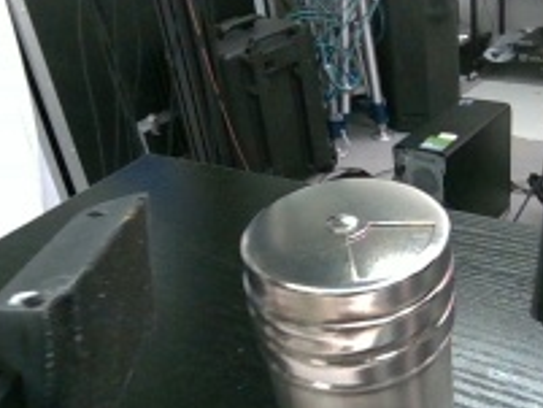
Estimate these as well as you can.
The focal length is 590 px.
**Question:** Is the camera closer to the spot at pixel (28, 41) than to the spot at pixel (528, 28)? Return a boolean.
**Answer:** True

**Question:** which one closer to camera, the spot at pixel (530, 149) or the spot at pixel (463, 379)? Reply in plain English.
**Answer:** the spot at pixel (463, 379)

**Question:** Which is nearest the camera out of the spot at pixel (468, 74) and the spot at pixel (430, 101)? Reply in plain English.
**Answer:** Looks like the spot at pixel (430, 101).

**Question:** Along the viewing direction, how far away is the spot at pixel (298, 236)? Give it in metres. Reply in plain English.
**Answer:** It's about 0.12 m away.

